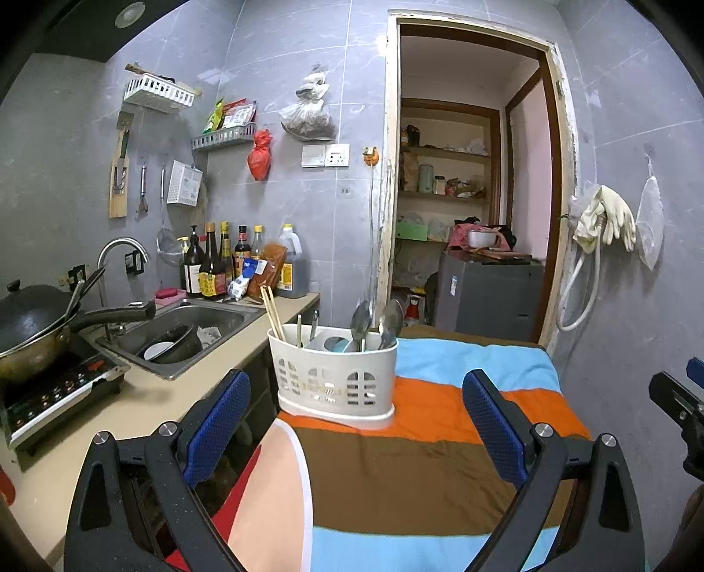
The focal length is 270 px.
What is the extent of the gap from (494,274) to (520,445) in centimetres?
132.6

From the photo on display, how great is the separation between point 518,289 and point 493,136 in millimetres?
1387

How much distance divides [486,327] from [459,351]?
2.835 ft

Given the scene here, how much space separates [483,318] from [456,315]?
151 millimetres

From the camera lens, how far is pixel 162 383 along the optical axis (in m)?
0.387

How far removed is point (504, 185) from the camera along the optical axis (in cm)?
176.1

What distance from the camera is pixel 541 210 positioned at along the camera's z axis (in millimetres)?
1219

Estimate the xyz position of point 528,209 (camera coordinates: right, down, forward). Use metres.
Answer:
(1.131, -0.566, 1.418)

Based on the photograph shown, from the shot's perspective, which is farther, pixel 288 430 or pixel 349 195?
pixel 349 195

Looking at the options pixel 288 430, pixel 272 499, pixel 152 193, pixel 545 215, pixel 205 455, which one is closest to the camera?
pixel 205 455

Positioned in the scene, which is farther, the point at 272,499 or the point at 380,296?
the point at 380,296

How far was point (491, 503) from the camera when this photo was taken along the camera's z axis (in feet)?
0.681

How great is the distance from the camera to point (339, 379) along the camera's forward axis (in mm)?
336

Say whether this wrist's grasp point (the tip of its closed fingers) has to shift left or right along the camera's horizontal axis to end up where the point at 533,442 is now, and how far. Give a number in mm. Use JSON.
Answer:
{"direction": "right", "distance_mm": 55}

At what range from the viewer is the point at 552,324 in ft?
2.845

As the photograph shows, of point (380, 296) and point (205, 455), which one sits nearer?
point (205, 455)

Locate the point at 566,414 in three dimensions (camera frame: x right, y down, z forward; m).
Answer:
(0.392, 0.216, 0.347)

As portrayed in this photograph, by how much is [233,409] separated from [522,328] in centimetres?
152.3

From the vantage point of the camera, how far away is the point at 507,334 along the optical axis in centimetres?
127.9

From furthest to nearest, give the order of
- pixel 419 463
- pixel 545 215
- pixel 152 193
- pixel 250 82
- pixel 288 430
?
pixel 545 215 > pixel 250 82 > pixel 152 193 > pixel 288 430 > pixel 419 463

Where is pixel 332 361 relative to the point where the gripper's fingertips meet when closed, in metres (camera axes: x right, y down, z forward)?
(-0.026, 0.046, 0.199)

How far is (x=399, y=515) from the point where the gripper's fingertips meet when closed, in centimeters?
21.8

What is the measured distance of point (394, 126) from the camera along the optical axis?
2.633ft

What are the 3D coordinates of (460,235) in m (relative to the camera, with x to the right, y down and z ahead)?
(0.759, -0.436, 1.781)

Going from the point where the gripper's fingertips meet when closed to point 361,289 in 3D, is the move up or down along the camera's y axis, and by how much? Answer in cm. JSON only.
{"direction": "up", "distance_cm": 6.2}

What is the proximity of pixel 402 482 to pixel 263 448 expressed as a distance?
0.643 feet

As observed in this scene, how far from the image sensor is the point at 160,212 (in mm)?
747
